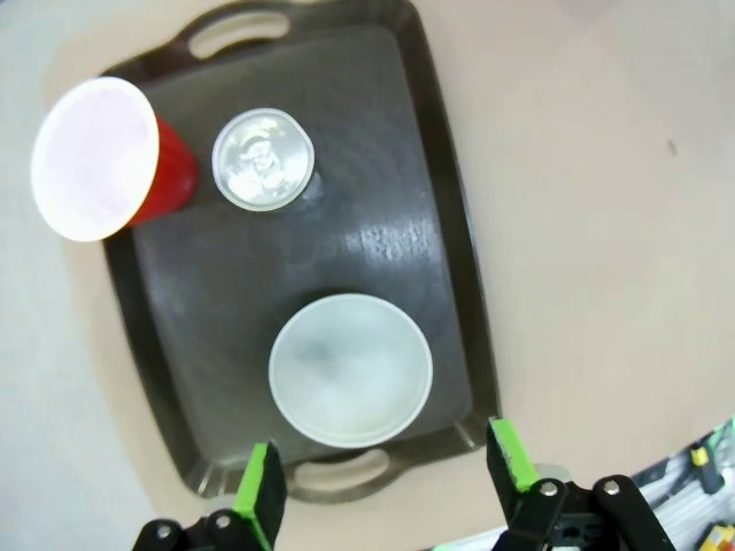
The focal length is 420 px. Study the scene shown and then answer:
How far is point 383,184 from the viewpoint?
33.0 cm

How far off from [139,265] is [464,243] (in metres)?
0.266

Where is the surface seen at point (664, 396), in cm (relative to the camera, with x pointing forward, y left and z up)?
(41.1, -38.5, -14.1)

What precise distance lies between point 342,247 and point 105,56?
0.895 feet

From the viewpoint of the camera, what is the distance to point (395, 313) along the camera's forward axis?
1.094 feet

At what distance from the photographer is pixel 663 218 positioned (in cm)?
36.2

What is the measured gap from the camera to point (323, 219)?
327 millimetres

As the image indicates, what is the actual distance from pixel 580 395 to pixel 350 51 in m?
0.406

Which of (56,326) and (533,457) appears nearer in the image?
(56,326)

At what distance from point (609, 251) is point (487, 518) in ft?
1.034

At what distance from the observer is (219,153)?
29.8cm

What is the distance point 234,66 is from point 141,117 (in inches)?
5.32

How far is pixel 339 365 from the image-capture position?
345mm

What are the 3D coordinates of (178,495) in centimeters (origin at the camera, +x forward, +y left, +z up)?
(34.5, 17.5, -20.6)

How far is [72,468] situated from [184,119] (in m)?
0.356

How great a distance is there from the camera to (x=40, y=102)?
0.270m

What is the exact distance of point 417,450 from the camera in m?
0.364

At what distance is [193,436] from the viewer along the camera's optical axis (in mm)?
341

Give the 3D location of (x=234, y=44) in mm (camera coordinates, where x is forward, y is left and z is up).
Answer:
(291, 101, 196)

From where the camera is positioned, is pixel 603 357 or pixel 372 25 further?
pixel 603 357
